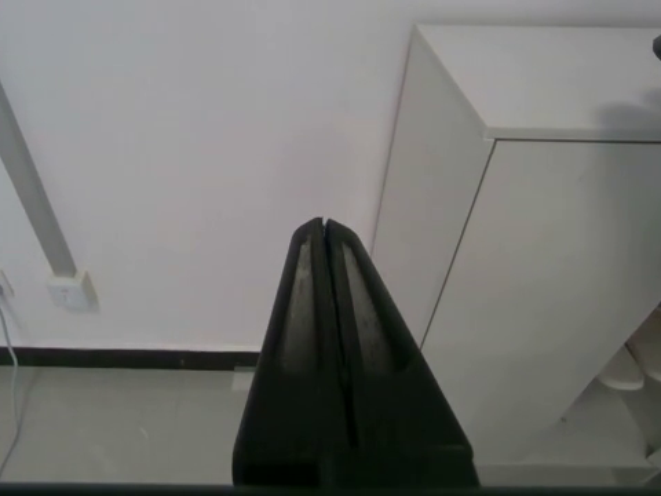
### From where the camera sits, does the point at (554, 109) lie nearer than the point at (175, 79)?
yes

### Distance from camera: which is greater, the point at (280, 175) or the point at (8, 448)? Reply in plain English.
The point at (8, 448) sits farther back.

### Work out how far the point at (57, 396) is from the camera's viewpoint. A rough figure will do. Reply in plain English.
Roughly 0.92 m from the viewpoint.

